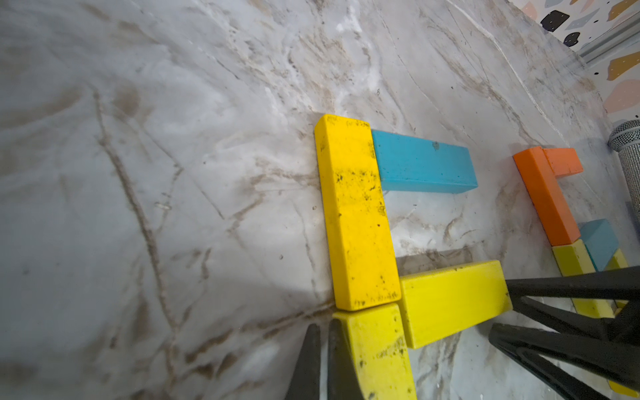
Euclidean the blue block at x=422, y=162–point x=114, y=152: 6.0in
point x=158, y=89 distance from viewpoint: 3.8in
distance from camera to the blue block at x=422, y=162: 5.5in
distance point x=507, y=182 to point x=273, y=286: 9.2in
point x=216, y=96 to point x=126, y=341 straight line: 3.9in
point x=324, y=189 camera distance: 4.5in
